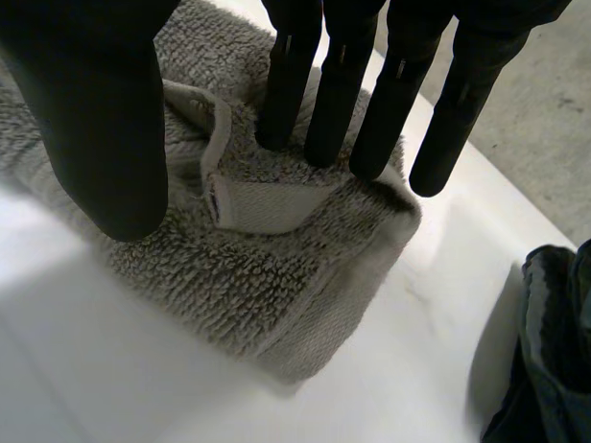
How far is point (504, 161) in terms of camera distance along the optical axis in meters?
0.518

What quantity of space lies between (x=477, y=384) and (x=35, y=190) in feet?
0.709

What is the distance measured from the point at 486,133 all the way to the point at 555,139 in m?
0.080

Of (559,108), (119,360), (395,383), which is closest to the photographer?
(119,360)

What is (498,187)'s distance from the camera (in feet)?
1.490

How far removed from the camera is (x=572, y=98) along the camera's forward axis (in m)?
0.455

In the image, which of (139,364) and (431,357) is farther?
(431,357)

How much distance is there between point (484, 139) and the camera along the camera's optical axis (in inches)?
20.51

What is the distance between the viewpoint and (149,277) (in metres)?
0.134

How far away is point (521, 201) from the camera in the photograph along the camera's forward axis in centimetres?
47.9

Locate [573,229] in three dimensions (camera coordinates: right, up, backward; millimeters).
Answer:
(370, -11, -502)

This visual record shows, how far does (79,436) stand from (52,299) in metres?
0.042

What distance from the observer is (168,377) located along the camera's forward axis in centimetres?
12.4

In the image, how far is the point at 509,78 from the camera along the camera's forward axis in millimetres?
480

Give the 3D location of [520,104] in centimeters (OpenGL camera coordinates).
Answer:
(28.9, 15.1, -48.4)

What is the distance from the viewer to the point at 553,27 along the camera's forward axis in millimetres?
441

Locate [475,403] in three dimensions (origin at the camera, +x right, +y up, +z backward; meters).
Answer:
(0.089, -0.090, -0.186)

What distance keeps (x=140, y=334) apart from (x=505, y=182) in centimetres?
50.0

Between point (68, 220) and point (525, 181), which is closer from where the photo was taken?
point (68, 220)

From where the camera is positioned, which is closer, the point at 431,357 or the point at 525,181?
the point at 431,357

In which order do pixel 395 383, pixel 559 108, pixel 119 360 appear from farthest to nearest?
pixel 559 108
pixel 395 383
pixel 119 360

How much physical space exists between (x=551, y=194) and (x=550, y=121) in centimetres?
9.6

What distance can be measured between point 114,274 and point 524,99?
528 millimetres
